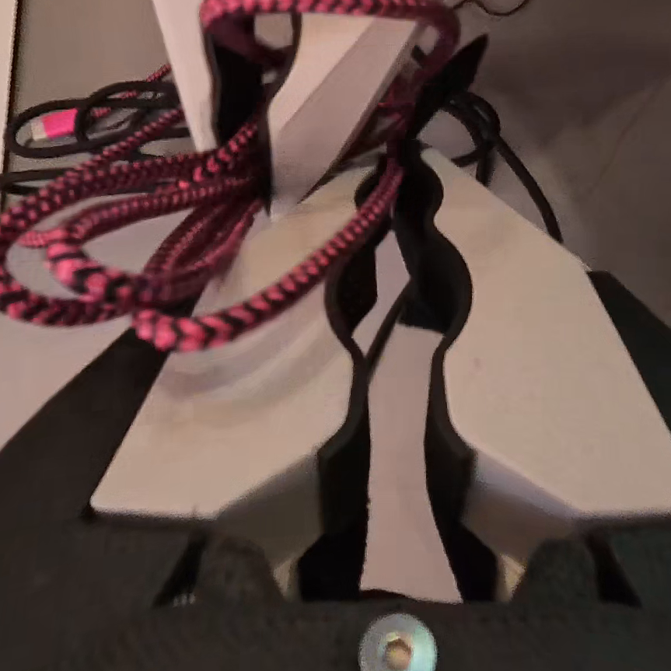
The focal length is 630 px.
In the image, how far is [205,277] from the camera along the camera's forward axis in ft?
0.31

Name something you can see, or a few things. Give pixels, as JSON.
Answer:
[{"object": "thin black cable", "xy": [390, 324]}]

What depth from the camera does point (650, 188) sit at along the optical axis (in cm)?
20.8

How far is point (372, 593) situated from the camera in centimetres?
27.1

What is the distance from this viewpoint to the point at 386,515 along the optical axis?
0.27 m

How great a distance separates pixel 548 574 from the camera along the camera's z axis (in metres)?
0.06

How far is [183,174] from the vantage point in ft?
0.36
